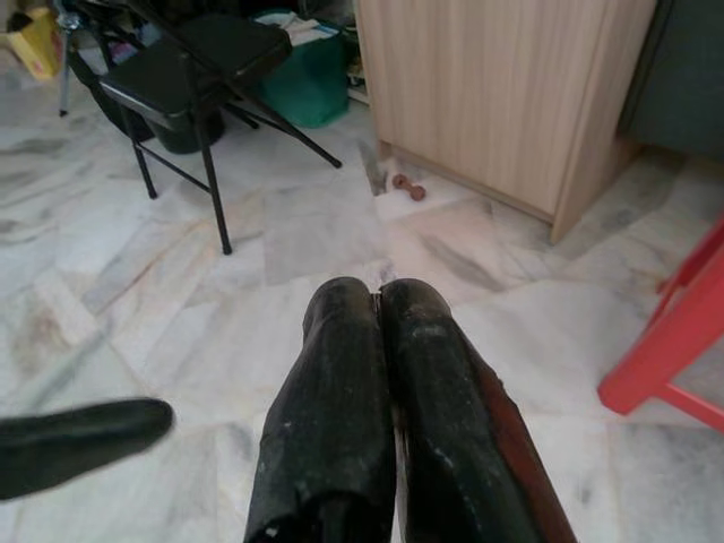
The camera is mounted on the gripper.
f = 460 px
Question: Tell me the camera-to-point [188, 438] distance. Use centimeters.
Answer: 92.1 cm

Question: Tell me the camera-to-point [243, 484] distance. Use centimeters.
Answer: 84.8 cm

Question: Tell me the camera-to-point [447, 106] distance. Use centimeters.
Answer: 104.6 cm

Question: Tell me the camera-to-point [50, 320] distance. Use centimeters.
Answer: 118.3 cm

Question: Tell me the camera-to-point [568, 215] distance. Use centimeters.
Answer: 102.1 cm

